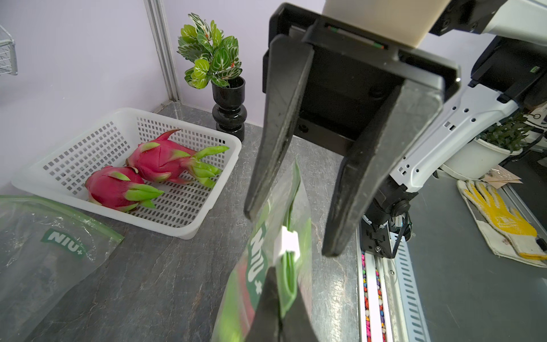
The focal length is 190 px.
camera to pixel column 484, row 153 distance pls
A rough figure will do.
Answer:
0.60 m
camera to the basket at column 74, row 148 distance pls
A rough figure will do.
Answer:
0.42 m
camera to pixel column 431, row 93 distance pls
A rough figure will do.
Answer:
0.08 m
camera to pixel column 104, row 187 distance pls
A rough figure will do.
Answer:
0.36 m
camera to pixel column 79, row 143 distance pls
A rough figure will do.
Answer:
0.42 m
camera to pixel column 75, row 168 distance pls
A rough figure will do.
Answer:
0.42 m
